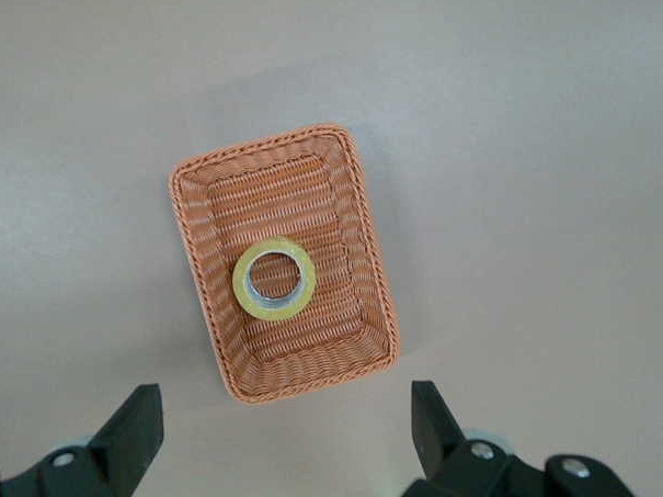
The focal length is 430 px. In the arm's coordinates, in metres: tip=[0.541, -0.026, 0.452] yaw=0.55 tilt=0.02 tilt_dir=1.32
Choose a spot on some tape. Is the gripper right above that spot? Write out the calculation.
Tape: at (272, 309)
Going straight down, the gripper lands at: (299, 247)
Error right in the image ≈ -0.040 m
Error up in the image ≈ -0.086 m
Image right, in the arm's axes = (cos(yaw), sin(yaw)) = (cos(0.55), sin(0.55)) = (0.853, 0.523)
Image up, in the arm's axes = (-sin(yaw), cos(yaw)) = (-0.523, 0.853)
Move = error right × image right + error up × image up = -0.040 × (0.853, 0.523) + (-0.086) × (-0.523, 0.853) = (0.011, -0.094) m
New position = tip + move = (0.541, -0.026) + (0.011, -0.094) = (0.552, -0.120) m
Distance to move = √(0.011² + (-0.094)²) = 0.095 m
Lined up (within 0.02 m)? 0.095 ≥ 0.02, so no
